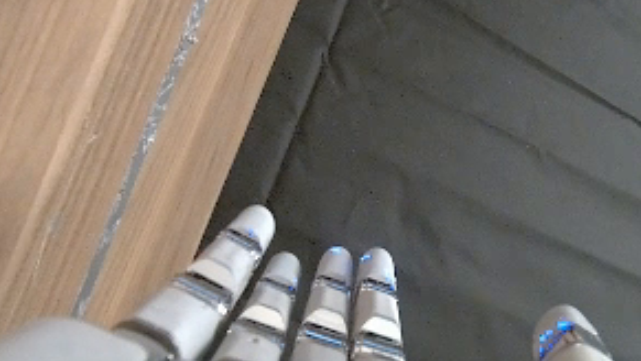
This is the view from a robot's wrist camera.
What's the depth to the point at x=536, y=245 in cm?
57.8 cm or so.

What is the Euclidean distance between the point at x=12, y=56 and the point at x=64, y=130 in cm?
About 5.0 cm, straight-line.

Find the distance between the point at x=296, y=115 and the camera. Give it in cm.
Depth: 59.1 cm.

